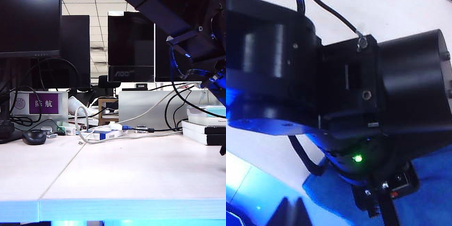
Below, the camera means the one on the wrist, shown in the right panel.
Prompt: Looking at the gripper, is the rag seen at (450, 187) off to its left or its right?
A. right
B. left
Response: A.

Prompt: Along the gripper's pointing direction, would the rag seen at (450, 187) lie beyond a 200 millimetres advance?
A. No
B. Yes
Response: A.

